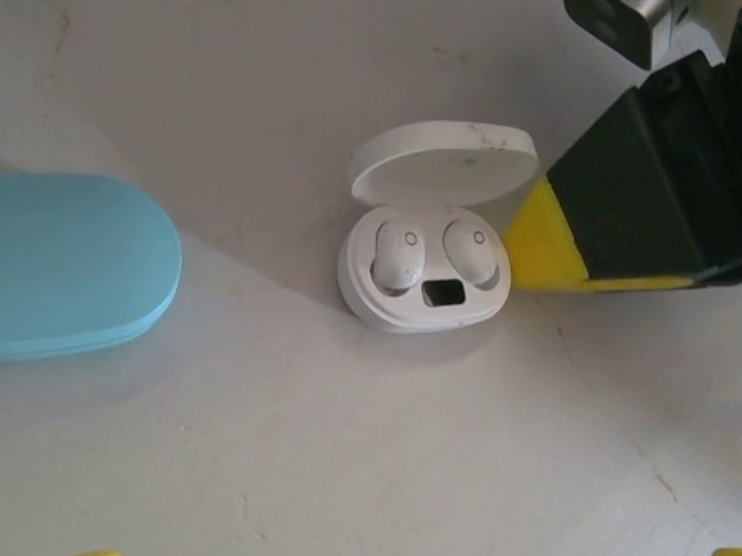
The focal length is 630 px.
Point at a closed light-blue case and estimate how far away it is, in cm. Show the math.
Pixel: (38, 263)
Opposite edges: (40, 175), (40, 358)
Span in pixels = 358 - 175 = 183 px
Actual span ≈ 4.2 cm
Depth = focal length * actual span / span in pixels = 630 * 4.2 / 183 = 14.5 cm
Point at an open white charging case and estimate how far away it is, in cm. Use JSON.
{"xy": [360, 281], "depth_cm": 18.9}
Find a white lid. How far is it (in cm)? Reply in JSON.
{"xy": [438, 160], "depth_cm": 17.5}
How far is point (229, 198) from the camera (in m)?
0.189
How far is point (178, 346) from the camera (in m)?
0.172
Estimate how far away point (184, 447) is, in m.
0.167
